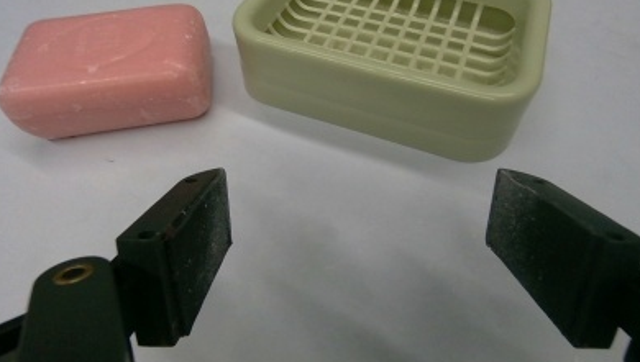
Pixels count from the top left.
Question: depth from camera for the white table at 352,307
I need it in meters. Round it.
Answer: 0.12 meters

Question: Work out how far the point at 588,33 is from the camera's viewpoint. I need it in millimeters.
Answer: 182 millimeters

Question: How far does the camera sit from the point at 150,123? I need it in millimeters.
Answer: 155 millimeters

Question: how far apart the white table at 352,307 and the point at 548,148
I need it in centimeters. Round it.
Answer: 10 centimeters

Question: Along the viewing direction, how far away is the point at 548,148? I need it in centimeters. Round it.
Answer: 14 centimeters

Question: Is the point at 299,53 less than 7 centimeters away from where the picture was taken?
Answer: no

